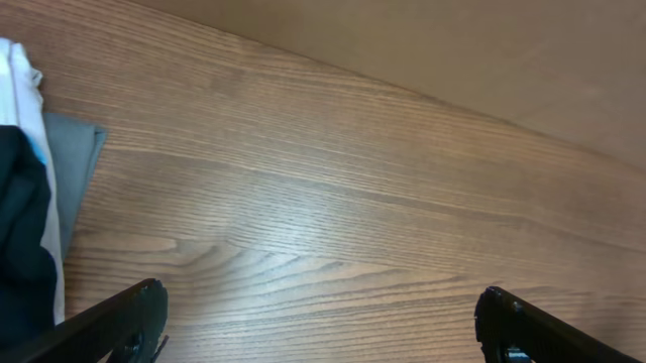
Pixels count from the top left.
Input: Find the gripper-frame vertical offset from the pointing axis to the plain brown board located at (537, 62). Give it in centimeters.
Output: It's 3.2 centimeters up in the gripper's frame.
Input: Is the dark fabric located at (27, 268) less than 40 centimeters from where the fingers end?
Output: yes
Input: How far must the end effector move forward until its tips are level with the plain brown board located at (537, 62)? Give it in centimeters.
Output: About 33.2 centimeters, forward only.
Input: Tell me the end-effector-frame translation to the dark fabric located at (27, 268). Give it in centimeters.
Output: Shift 20.1 centimeters left, 7.8 centimeters down and 10.1 centimeters forward.
